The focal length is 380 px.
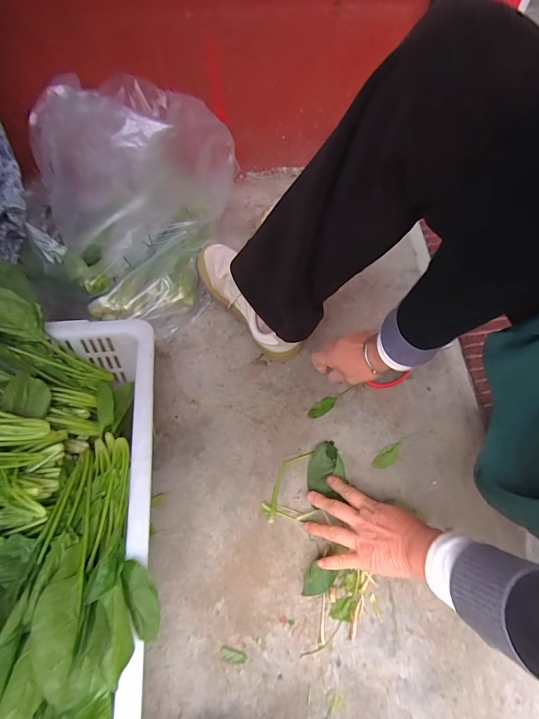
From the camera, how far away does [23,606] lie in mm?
332

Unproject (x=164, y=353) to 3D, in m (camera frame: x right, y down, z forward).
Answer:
(-0.186, -0.012, 0.675)

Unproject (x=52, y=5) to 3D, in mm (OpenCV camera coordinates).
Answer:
(-415, -675, 724)

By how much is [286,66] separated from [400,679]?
100.9 centimetres

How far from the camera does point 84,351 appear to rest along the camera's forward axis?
1.842 feet

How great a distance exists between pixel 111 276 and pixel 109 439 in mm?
276

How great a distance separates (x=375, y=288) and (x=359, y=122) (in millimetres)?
418

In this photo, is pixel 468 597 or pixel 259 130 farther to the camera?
pixel 259 130

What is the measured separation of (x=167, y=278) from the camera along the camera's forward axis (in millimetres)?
656

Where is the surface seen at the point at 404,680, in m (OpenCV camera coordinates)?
(0.160, 0.379, 0.448)

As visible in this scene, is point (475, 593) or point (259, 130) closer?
point (475, 593)

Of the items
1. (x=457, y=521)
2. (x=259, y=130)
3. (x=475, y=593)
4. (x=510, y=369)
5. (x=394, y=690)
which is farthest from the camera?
(x=259, y=130)

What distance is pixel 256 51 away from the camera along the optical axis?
722mm

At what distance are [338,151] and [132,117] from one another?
29.7 centimetres

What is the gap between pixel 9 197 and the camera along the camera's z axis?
0.64m

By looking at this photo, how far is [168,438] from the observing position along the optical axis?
59.4 centimetres

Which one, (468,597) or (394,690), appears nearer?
(468,597)

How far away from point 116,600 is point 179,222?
0.59 m

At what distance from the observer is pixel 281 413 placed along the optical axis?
0.62 metres

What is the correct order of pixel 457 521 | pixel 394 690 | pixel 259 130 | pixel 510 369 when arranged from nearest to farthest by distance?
1. pixel 510 369
2. pixel 394 690
3. pixel 457 521
4. pixel 259 130

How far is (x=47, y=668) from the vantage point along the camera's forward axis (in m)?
0.30

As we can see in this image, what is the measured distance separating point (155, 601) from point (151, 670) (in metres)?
0.15

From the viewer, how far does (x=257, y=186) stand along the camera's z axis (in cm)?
92.7
